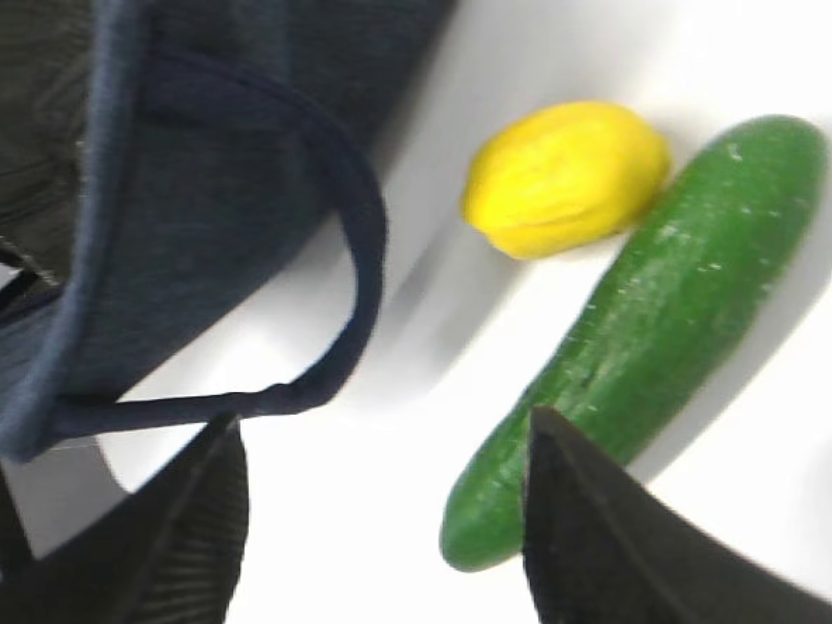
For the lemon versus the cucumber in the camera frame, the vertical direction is up.
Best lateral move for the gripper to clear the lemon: left.
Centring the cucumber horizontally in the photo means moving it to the left.
